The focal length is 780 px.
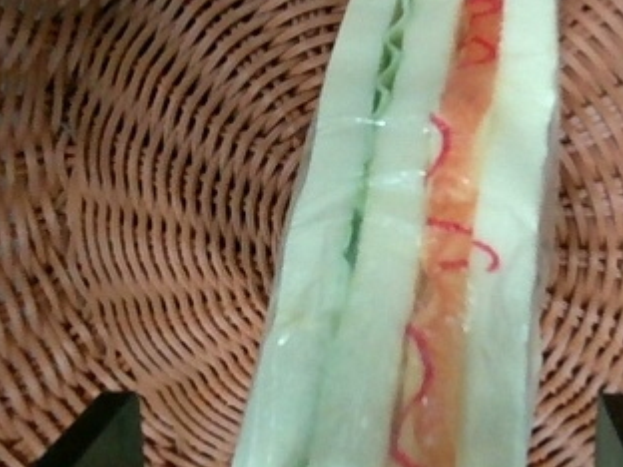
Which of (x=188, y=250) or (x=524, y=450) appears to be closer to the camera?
(x=524, y=450)

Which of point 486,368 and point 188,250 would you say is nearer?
point 486,368

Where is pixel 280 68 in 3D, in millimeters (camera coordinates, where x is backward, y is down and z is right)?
(-223, -47, -8)

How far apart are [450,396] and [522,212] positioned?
0.037m

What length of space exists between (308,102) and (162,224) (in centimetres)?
6.3

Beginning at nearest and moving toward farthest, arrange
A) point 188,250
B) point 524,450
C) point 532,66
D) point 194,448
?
point 524,450 → point 532,66 → point 188,250 → point 194,448

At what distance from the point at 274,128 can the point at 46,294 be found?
97 millimetres

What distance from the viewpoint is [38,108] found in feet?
0.812

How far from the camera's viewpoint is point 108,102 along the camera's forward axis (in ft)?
0.806

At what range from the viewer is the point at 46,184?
10.26 inches

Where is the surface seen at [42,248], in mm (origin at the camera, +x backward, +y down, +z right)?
(-265, 4, -84)

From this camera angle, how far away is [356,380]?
13.7cm

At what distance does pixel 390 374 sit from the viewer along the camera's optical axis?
0.445 ft

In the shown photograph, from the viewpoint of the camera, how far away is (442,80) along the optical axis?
0.522 ft

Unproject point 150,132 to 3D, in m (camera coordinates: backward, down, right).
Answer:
(-0.245, -0.031, -0.048)

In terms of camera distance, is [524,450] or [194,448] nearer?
[524,450]

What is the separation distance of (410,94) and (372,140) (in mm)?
13

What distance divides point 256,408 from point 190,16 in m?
0.130

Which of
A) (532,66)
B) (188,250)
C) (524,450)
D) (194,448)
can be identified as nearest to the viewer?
(524,450)

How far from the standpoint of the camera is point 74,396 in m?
0.270

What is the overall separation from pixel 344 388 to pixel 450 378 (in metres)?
0.018

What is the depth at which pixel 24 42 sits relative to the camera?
0.231 metres

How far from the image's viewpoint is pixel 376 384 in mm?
135
